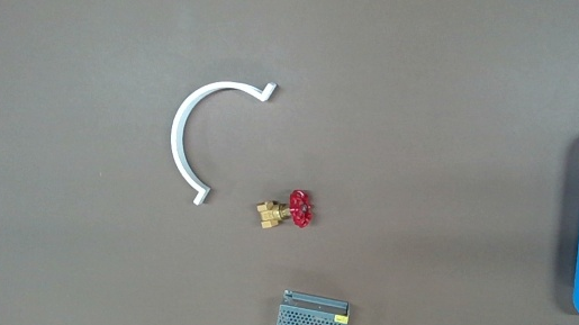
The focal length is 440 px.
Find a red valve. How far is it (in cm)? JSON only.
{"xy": [299, 206], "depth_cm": 58.5}
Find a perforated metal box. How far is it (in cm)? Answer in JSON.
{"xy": [311, 322], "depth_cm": 61.9}
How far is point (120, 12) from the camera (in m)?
0.594
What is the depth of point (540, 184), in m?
0.607
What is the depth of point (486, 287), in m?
0.637
